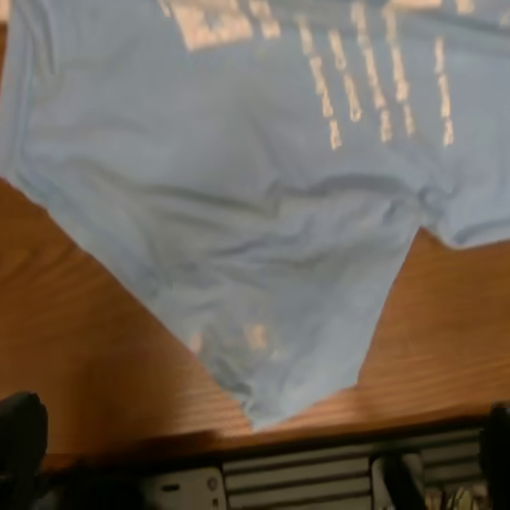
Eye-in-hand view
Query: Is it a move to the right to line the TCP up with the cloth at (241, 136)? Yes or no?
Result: no
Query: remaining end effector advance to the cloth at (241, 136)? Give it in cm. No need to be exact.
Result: ~28 cm
